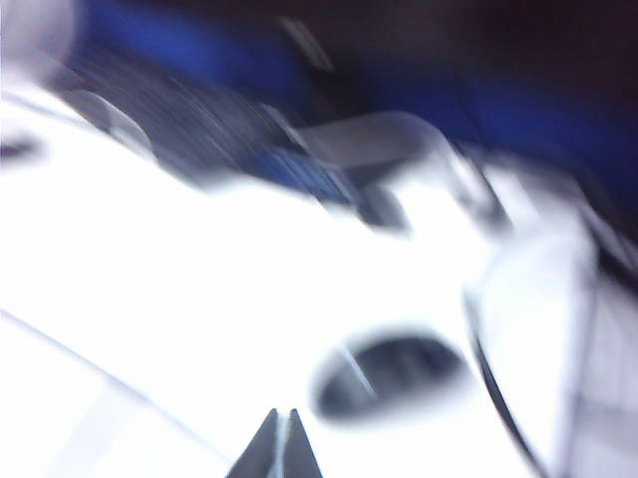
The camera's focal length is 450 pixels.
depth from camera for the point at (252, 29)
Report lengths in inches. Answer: Roughly 20.1 inches.
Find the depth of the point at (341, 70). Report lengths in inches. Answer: Roughly 19.3 inches.
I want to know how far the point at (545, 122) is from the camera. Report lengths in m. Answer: Roughly 0.463 meters.
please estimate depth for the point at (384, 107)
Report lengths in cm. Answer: Roughly 52.1 centimeters.
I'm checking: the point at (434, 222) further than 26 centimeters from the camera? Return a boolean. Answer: True
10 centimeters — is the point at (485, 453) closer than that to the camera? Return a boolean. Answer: False
